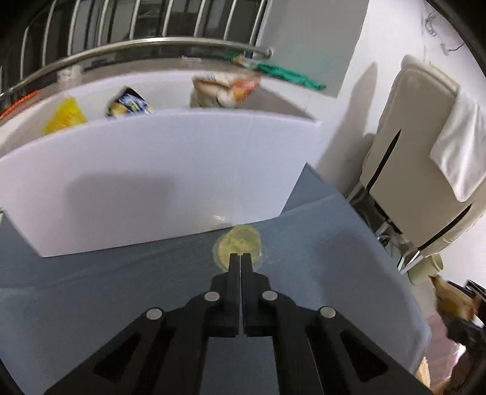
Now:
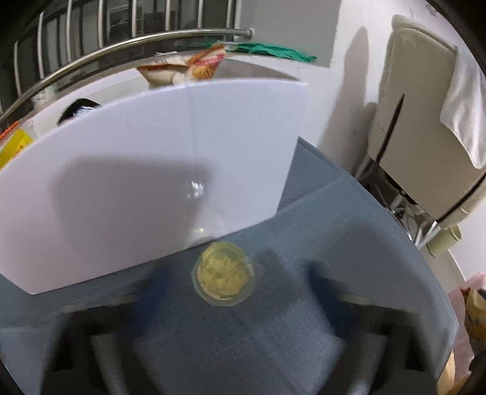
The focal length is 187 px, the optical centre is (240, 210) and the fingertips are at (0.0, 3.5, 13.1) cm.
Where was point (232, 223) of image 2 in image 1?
[248, 216]
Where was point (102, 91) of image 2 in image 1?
[140, 85]
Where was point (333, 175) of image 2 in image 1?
[328, 191]
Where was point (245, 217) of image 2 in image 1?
[258, 213]
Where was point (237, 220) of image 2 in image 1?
[252, 214]
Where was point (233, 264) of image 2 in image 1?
[248, 244]
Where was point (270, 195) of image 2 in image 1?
[278, 200]
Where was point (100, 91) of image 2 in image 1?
[138, 84]
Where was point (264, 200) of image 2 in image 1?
[276, 202]
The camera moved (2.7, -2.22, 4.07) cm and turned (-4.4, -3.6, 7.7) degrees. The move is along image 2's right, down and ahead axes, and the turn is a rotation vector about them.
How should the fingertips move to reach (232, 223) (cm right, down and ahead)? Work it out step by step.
In image 1: (248, 216)
Lens distortion: small
With the camera's turn undone = (248, 216) rotated by (4.4, 3.6, -7.7) degrees = (260, 200)
Shift in x = 260 − 232 = 28 px
Pixels from centre = 260 − 240 = 20 px
Depth = (focal length × move right − pixels from centre × move ahead) ÷ shift = (187 × 2.7 − 20 × 4.07) ÷ 28 = (504.9 − 81.4) ÷ 28 = 423.5 ÷ 28 = 15.1 cm
Right of the camera = (x − centre x) × depth ÷ focal length = (232 − 240) × 15.1 ÷ 187 = -0.6 cm
Down from the camera = (y − centre y) × depth ÷ focal length = (223 − 210) × 15.1 ÷ 187 = 1.0 cm
From the fingertips = (right, down, depth) − fingertips = (-0.6, 1.0, 15.1) − (0.0, 3.5, 13.1) = (-0.6, -2.5, 2.0) cm
Between the fingers? no
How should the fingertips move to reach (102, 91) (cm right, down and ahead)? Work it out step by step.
In image 1: (140, 85)
Lens distortion: too large to triangulate
Estimated depth ≈ 15.7 cm
Right of the camera ≈ -18.2 cm
Down from the camera ≈ -15.6 cm
From the fingertips = (right, down, depth) − fingertips = (-18.2, -15.6, 15.7) − (0.0, 3.5, 13.1) = (-18.2, -19.1, 2.6) cm
Between the fingers? no
